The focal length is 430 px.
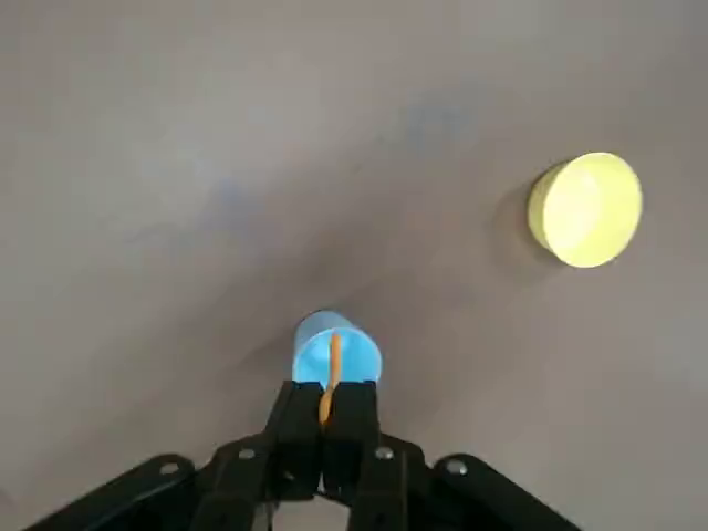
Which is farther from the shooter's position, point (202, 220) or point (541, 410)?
point (541, 410)

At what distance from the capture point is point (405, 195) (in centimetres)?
43.7

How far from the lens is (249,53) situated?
0.378 meters

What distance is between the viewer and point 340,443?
4.39 inches

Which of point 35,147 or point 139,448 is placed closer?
point 35,147

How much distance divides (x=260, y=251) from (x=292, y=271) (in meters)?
0.037

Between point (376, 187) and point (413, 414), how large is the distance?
260 mm

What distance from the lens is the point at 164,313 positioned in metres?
0.405

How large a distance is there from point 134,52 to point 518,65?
0.363 meters

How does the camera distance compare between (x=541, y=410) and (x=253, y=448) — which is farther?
(x=541, y=410)

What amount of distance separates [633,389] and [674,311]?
0.116 metres

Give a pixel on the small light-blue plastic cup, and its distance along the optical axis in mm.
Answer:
[360,356], 401 mm

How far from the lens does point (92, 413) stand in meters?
0.407

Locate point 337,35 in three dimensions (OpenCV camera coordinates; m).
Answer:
(-0.018, -0.216, 0.392)

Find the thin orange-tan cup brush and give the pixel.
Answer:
(331, 381)

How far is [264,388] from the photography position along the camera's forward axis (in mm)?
443

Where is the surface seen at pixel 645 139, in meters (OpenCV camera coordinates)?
(0.333, -0.151, 0.490)

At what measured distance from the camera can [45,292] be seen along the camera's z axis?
1.237 feet

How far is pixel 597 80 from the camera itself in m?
0.461
